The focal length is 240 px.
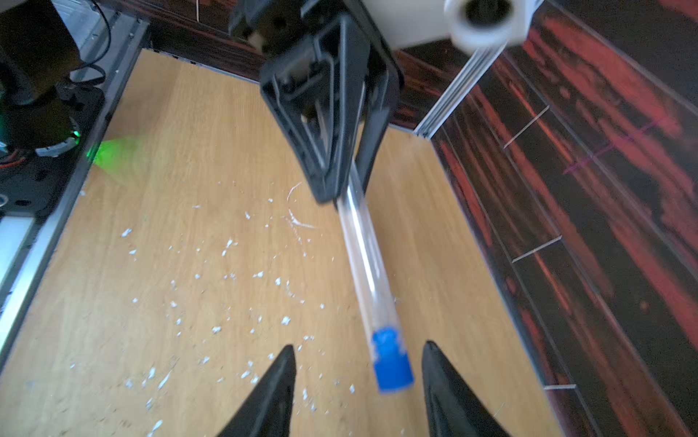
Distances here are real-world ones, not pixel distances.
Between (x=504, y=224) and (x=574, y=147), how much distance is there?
0.19 m

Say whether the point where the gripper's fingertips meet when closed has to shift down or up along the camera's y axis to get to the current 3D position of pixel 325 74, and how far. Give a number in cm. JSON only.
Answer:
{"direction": "up", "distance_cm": 12.2}

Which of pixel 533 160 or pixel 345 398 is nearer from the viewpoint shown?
pixel 345 398

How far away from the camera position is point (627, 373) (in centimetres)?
38.0

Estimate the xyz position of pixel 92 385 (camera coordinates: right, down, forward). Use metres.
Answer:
(-0.236, 0.142, 0.220)

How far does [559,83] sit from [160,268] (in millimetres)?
745

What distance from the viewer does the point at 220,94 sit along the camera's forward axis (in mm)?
475

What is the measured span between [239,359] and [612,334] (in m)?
0.56

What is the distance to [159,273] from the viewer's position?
11.22 inches

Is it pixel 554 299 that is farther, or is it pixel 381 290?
pixel 554 299

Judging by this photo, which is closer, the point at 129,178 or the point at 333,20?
the point at 333,20

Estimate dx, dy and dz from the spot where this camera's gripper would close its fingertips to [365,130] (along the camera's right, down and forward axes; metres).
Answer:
(0.007, -0.098, 0.050)

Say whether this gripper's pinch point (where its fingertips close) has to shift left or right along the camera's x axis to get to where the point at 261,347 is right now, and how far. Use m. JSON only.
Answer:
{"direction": "left", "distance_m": 0.111}

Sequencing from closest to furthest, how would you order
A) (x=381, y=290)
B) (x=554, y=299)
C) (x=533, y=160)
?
(x=381, y=290)
(x=554, y=299)
(x=533, y=160)

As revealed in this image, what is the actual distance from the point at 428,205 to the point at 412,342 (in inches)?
12.21

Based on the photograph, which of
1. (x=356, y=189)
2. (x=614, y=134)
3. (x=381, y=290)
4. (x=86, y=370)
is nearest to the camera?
(x=381, y=290)

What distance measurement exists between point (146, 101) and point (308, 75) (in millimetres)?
417

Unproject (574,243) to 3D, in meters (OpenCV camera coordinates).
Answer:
(0.406, 0.046, 0.449)

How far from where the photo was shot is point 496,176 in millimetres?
596

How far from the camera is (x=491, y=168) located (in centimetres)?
61.0

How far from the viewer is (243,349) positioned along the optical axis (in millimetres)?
284

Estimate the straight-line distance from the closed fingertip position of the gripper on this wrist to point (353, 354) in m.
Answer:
0.27

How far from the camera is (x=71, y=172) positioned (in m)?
0.30

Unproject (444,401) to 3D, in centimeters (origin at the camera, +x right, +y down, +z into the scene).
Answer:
(2.7, 5.1, 7.2)

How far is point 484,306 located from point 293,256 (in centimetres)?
40.2

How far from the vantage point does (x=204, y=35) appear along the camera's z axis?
0.51m

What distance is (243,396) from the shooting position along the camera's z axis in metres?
0.26
